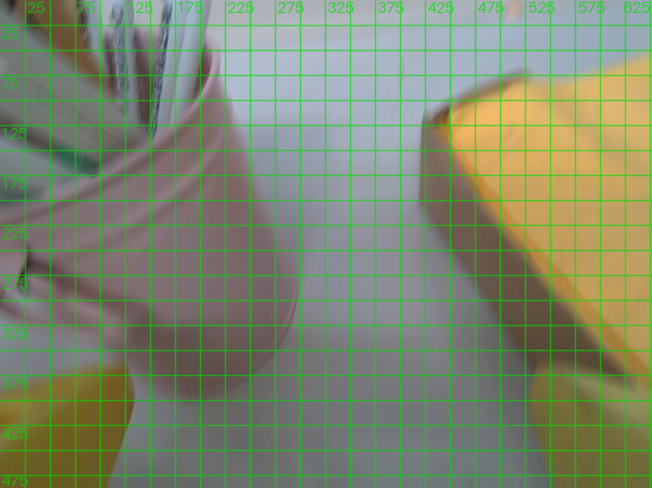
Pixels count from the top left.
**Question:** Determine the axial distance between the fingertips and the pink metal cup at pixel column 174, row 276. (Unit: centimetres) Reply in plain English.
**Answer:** 3.6 centimeters more.

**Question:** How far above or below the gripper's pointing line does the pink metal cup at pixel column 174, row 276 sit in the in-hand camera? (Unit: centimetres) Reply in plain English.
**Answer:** Roughly 0.8 centimeters up.

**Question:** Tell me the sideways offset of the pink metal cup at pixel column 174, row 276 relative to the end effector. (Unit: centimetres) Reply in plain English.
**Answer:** My estimate is 4.7 centimeters to the left.

